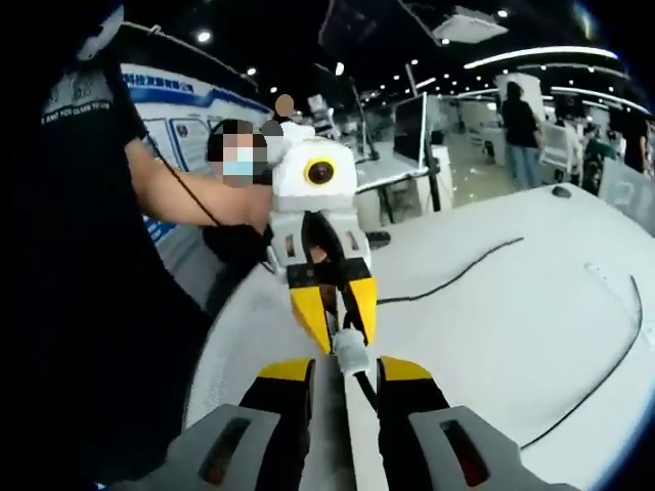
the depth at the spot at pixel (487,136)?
2.93m, roughly.
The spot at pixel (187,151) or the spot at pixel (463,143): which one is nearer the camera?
Should be the spot at pixel (187,151).
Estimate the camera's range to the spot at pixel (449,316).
The spot at pixel (449,316) sits about 0.32m away.
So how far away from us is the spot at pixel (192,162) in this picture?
Looks like 1.45m.
